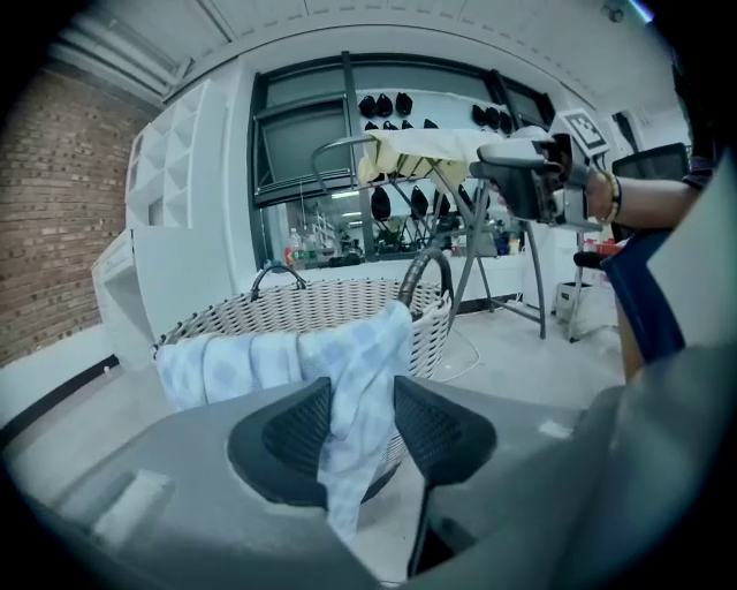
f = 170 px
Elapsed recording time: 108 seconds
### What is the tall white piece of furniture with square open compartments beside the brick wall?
A shelving unit

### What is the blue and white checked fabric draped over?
It is draped over the rim of a woven basket.

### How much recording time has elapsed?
The elapsed recording time is 108 seconds.

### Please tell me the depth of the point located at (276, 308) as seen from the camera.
Approximately 38.8cm.

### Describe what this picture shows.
A gripper holds a patterned cloth at a woven basket in a bright room, with a brick wall, white shelves, a metal rack and a person's arm holding another device in view.

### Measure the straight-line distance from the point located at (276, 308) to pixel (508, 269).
Close to 142.5cm.

